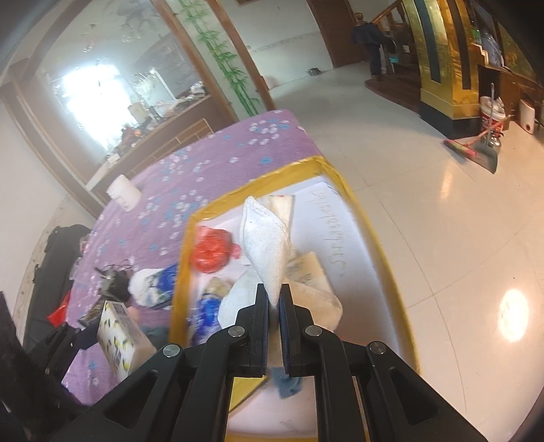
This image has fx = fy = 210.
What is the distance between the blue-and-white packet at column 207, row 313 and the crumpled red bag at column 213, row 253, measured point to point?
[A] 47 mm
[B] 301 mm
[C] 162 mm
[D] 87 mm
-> D
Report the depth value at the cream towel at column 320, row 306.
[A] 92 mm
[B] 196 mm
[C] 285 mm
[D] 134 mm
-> D
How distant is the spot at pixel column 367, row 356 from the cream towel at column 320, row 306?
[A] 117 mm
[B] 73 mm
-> B
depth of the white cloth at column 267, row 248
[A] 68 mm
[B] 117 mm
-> B
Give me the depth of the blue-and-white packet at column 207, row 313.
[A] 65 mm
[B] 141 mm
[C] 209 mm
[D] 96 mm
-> C
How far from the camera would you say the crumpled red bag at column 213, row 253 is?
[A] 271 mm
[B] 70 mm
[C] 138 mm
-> A
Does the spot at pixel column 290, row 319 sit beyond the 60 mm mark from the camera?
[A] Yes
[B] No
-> A
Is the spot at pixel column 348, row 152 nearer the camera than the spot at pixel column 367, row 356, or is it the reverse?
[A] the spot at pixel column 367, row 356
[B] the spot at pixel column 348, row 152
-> A
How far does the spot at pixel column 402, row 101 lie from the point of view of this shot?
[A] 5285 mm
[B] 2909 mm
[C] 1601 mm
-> C
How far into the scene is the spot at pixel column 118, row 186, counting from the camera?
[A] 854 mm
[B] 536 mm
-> B
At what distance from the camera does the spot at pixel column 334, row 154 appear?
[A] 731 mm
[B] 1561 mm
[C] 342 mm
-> B
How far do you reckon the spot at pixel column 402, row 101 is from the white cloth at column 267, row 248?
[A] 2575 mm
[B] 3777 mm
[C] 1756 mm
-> A
